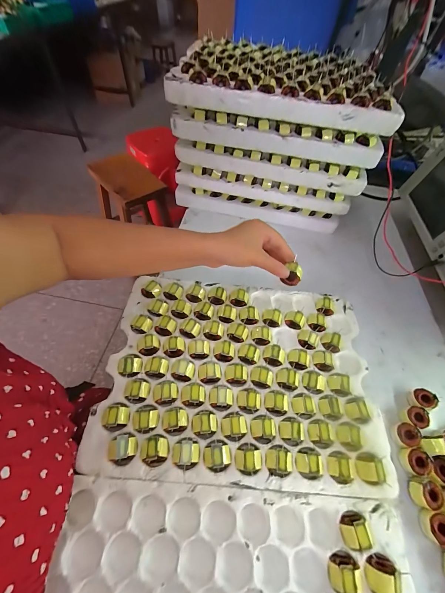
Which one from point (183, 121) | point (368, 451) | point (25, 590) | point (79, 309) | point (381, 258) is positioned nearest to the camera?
point (25, 590)

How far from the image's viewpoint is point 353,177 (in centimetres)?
46.4

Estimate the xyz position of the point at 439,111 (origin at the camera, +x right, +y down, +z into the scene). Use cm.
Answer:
(60.8, -51.8, 68.8)

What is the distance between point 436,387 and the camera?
15.46 inches

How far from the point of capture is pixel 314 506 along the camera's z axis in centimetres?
27.8

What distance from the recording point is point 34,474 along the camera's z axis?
0.646 feet

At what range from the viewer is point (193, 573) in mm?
254

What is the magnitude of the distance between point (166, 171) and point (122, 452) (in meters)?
1.345

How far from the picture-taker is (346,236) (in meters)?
0.556

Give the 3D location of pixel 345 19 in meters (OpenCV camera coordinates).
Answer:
(0.476, -1.070, 0.946)

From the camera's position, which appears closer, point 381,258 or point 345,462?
point 345,462

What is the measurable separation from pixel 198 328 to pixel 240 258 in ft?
0.436

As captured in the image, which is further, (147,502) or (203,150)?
(203,150)

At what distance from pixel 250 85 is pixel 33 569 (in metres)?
0.609

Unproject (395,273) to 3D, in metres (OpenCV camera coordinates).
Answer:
(0.345, -0.046, 0.490)

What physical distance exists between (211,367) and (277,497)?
0.541 feet

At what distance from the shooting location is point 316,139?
0.428 meters

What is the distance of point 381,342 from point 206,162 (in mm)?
479

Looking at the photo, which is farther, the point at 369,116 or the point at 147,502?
the point at 369,116

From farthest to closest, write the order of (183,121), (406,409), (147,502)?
(183,121) → (406,409) → (147,502)

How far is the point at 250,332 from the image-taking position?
1.287ft

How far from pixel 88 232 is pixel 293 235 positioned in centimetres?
44.6

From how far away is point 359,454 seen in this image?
0.312m
